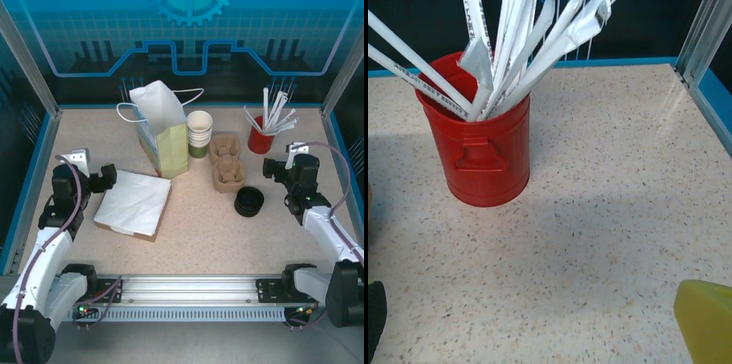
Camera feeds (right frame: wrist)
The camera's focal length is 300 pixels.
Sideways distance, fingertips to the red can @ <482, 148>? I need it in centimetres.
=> Something like 3.3 cm left.
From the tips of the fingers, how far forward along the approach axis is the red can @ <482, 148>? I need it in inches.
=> The red can @ <482, 148>: 5.9 in.
